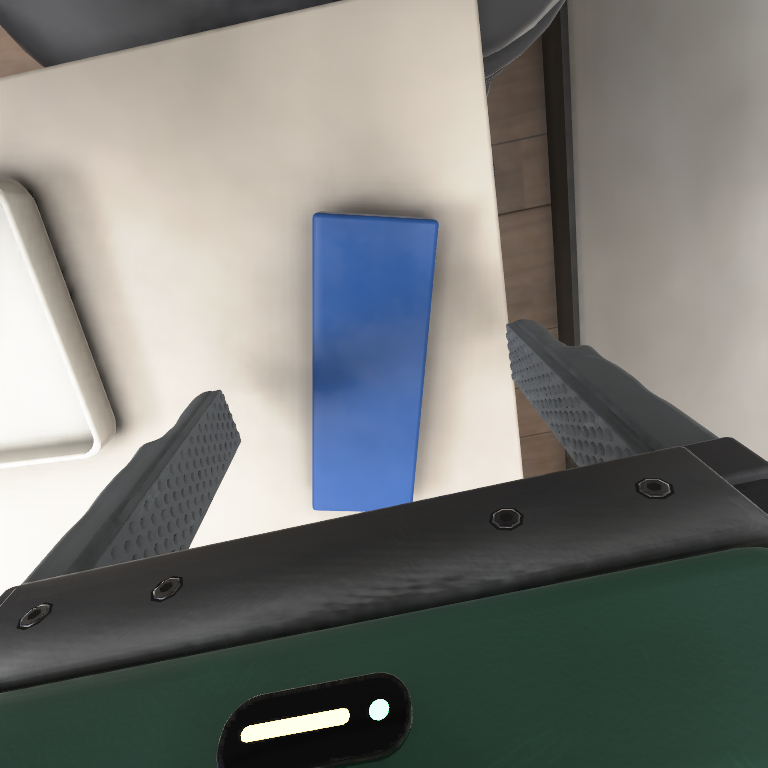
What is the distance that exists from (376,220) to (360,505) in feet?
0.439

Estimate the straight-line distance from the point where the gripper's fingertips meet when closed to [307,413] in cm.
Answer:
6.1

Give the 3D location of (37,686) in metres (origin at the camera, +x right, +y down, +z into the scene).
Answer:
(-0.044, 0.038, 0.060)

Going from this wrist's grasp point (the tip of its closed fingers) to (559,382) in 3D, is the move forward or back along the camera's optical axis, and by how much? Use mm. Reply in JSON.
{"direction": "back", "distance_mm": 56}

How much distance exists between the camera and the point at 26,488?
0.805ft

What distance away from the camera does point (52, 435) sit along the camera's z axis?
23.1cm

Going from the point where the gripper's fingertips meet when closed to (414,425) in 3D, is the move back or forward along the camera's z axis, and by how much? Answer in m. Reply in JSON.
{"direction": "forward", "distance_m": 0.034}

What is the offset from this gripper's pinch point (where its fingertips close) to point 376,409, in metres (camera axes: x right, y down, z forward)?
(0.003, 0.011, 0.030)

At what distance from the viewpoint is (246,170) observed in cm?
19.3

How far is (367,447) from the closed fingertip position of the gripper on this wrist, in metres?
0.048

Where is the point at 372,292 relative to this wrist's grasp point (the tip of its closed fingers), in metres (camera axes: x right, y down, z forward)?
(0.001, -0.038, 0.010)

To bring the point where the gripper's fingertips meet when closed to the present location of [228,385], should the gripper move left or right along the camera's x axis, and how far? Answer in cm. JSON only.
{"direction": "left", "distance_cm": 6.9}

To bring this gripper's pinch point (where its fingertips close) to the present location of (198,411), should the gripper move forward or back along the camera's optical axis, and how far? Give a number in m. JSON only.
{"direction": "back", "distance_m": 0.019}

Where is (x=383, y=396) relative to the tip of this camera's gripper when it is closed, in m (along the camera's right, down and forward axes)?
(0.006, 0.005, 0.028)

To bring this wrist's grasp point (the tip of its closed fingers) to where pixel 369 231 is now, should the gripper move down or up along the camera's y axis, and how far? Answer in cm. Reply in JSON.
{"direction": "up", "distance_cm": 6.0}

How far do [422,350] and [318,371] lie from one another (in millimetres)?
46

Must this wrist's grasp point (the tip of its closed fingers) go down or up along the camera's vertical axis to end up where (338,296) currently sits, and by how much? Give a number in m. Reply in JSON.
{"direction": "up", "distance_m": 0.036}

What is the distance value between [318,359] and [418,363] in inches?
1.72

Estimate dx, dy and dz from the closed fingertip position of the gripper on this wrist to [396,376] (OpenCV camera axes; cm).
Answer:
(1.2, -0.4, 2.4)

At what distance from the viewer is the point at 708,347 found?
58.0 centimetres
